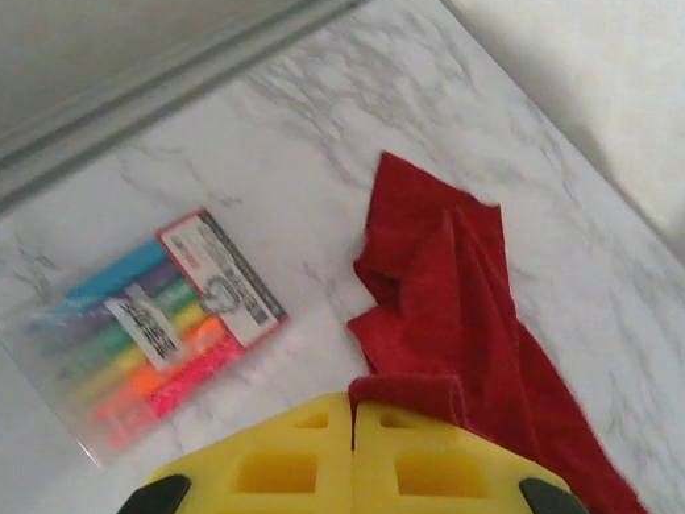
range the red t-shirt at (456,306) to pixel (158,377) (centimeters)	20.5
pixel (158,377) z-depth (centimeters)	28.9
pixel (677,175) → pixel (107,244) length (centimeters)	51.4
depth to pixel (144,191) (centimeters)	34.1
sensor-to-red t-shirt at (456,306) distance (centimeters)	37.1
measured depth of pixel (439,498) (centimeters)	6.0
